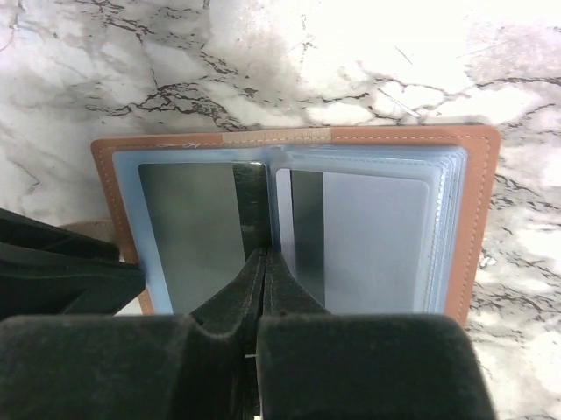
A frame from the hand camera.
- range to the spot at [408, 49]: 4.6 inches
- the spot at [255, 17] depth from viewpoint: 4.7 inches
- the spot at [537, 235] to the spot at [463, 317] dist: 1.8 inches
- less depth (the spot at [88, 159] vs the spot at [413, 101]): the spot at [413, 101]
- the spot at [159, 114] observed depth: 5.6 inches
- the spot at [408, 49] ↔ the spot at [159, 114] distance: 3.9 inches
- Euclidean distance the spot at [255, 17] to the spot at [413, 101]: 2.5 inches
